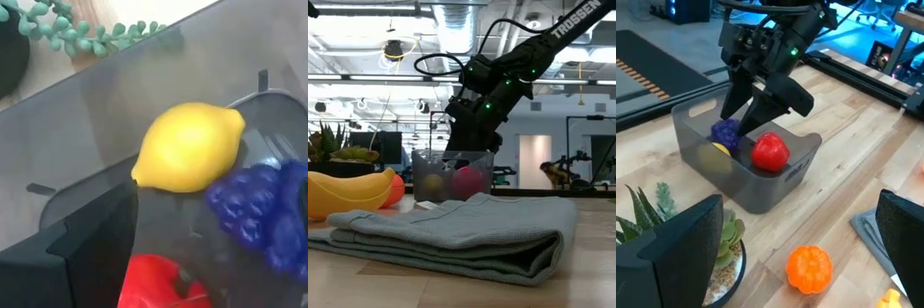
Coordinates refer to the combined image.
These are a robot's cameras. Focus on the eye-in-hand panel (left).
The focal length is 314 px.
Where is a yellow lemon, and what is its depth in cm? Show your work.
Location: (189, 147)
Endpoints: (143, 139), (236, 157)
Size in the image = sqrt((236 - 143)^2 + (157 - 139)^2) = 95 px
Real size ≈ 4.6 cm
Distance from the camera = focal length * real size / size in the image = 314 * 4.6 / 95 = 15.2 cm
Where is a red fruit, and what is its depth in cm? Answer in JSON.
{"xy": [155, 284], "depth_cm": 12.4}
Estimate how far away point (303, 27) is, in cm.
13.0
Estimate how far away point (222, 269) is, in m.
0.164
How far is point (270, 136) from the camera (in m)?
0.180
